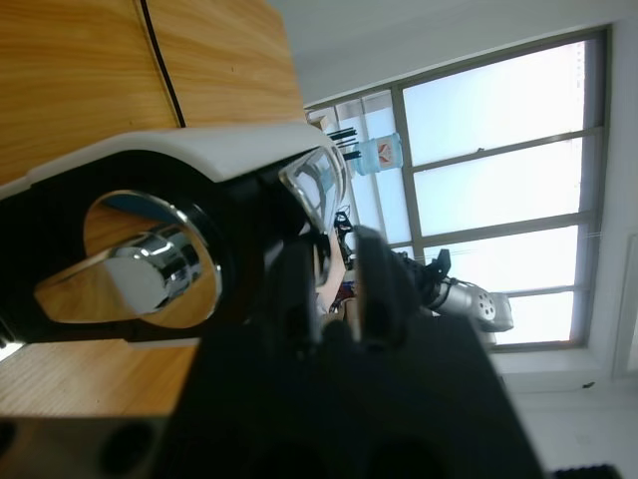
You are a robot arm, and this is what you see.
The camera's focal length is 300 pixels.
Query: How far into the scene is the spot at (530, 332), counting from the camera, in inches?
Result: 107.3
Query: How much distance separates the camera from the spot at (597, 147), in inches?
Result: 80.8
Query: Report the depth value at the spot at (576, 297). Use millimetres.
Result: 2502
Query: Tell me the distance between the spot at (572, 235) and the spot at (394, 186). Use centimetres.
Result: 144.6
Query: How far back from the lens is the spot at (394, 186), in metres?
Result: 2.471
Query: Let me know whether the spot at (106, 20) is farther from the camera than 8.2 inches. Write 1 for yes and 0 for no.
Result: 1
